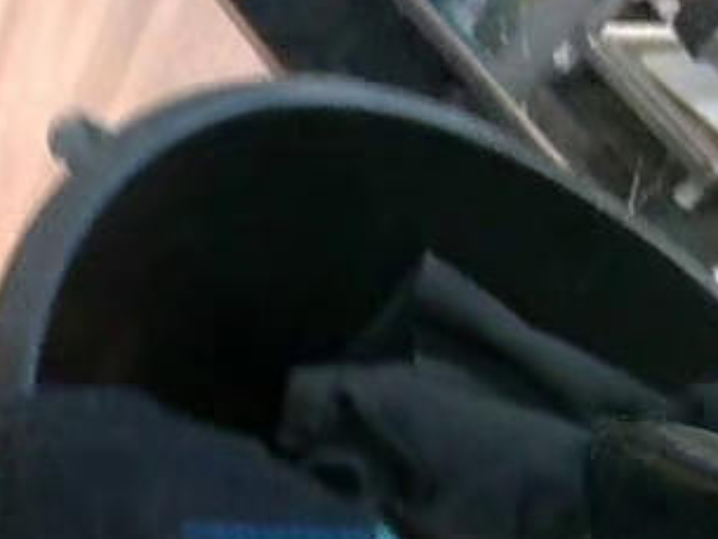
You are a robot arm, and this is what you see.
Q: Let me check the distance from the spot at pixel (x=389, y=417) to the spot at pixel (x=15, y=92).
[A] 1561 millimetres
[B] 1018 millimetres
[C] 664 millimetres
[D] 2393 millimetres
A: [C]
Q: Let me check the distance from the spot at pixel (x=603, y=52) to the spot at pixel (x=154, y=125).
[A] 729 millimetres
[B] 405 millimetres
A: [B]
Q: Let me check the distance from the spot at pixel (x=333, y=132) to the spot at pixel (x=151, y=20).
[A] 118 millimetres
[B] 236 millimetres
[C] 472 millimetres
A: [C]
